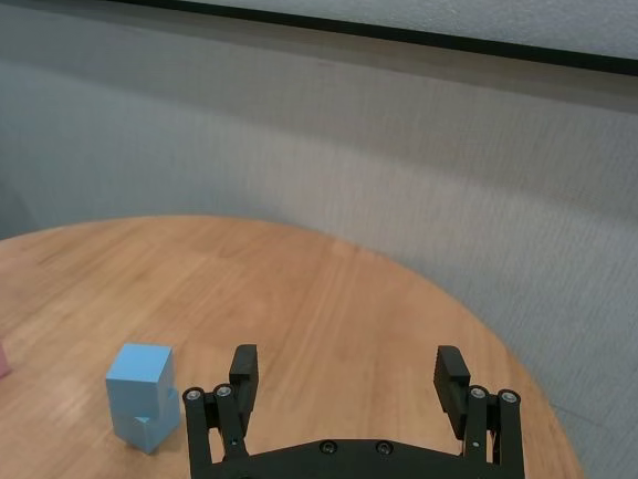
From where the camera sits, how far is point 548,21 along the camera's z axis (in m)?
0.36

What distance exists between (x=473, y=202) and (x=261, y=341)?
262 millimetres

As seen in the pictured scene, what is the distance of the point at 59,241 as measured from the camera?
482 mm

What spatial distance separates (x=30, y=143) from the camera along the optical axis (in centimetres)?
82.9

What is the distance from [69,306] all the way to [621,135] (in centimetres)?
51.0

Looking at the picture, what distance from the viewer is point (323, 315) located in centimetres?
41.5

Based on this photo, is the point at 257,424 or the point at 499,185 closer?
the point at 257,424

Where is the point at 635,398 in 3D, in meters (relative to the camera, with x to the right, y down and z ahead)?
(0.330, 0.166, 0.450)

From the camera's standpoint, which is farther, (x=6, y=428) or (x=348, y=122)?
(x=348, y=122)

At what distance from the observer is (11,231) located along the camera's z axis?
100.6cm

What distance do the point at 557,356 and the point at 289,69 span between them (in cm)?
44.3

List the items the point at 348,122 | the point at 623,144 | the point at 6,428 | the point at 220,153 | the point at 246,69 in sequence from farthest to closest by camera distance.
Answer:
the point at 220,153 > the point at 246,69 > the point at 348,122 > the point at 623,144 > the point at 6,428

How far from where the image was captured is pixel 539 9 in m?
0.36

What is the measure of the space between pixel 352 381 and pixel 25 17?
771mm

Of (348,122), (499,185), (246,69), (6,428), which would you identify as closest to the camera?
(6,428)

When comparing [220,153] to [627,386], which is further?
[220,153]

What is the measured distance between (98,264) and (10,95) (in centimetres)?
57.0

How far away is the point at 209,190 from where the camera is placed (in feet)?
2.12

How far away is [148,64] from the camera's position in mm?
611

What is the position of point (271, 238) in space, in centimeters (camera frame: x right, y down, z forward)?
(-5.9, -0.1, 54.4)

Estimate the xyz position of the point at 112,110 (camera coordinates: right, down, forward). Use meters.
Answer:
(-0.326, -0.204, 0.683)

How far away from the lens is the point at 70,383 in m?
0.31

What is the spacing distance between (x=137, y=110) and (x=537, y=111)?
54.5cm
